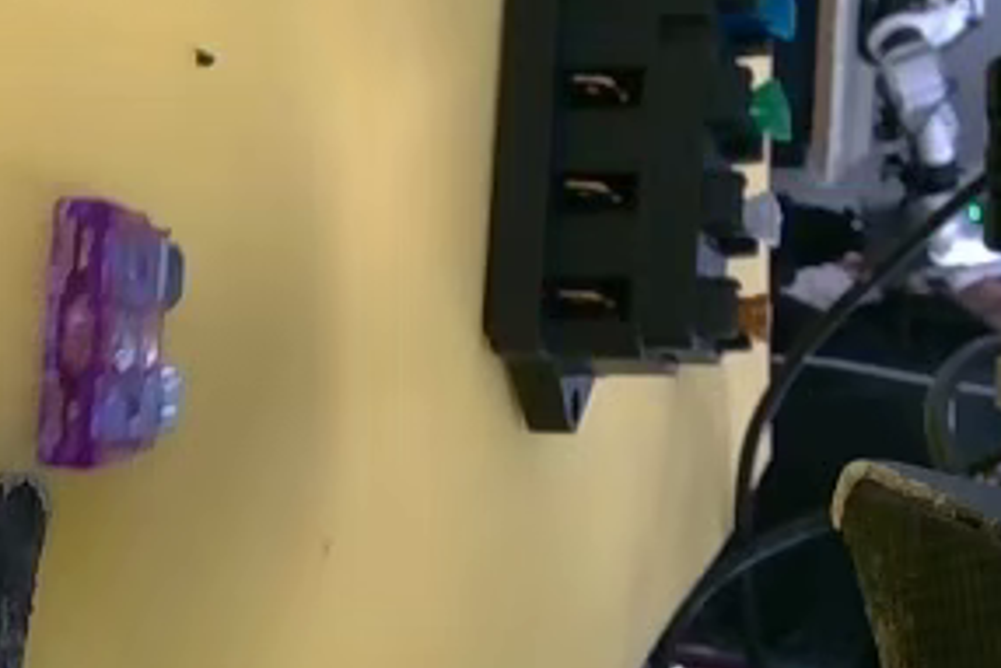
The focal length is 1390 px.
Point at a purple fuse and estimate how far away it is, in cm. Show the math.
Pixel: (113, 337)
Edges: (108, 464), (116, 206)
Apparent span = √((116 - 108)² + (464 - 206)²) = 258 px
Real span ≈ 1.9 cm
Distance from the camera = focal length × real span / apparent span = 1390 × 1.9 / 258 = 10.2 cm
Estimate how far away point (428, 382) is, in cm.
19.0
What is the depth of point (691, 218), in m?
0.19
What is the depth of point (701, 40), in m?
0.20
